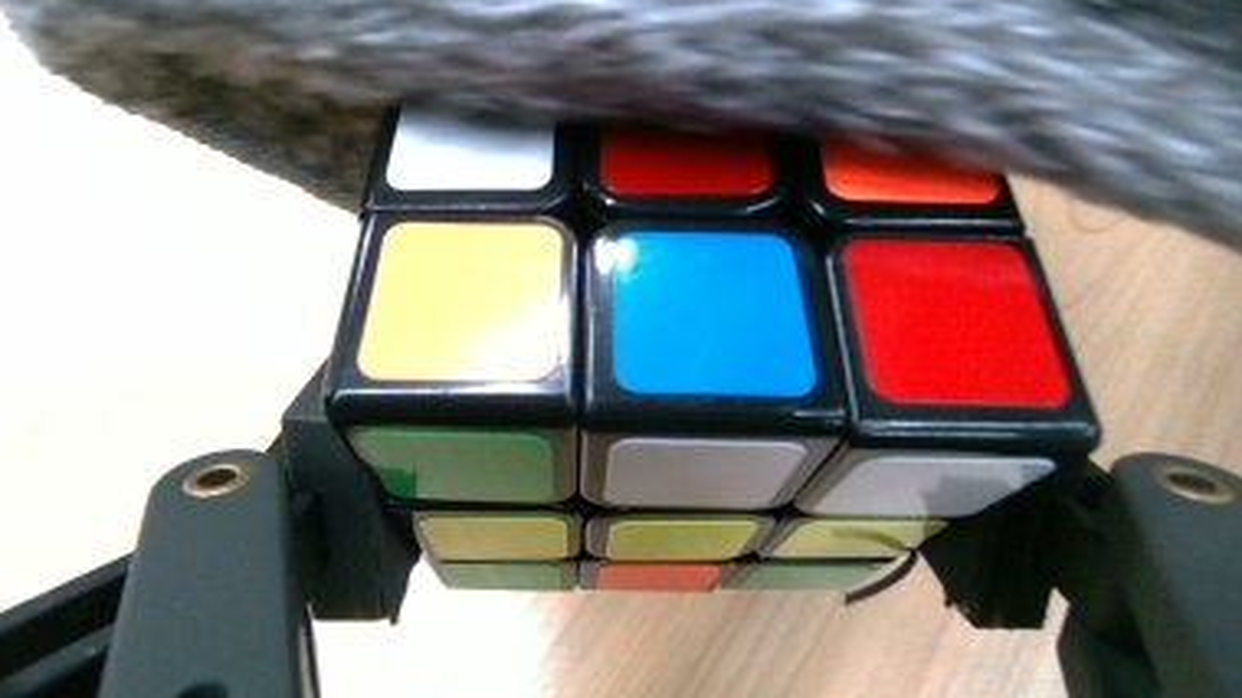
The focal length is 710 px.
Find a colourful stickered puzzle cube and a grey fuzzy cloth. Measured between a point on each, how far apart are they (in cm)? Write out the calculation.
Colourful stickered puzzle cube: pixel (706, 368), depth: about 6.3 cm
Grey fuzzy cloth: pixel (748, 27), depth: about 7.5 cm
Difference in the image plane: about 3.6 cm
Depth difference = 7.5 - 6.3 = 1.2 cm
Straight-line distance = sqrt(difference in the image plane^2 + depth difference^2) = sqrt(3.6^2 + 1.2^2) = 3.8 cm
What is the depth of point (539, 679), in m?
0.14
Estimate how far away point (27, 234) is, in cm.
22.3
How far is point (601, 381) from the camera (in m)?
0.06
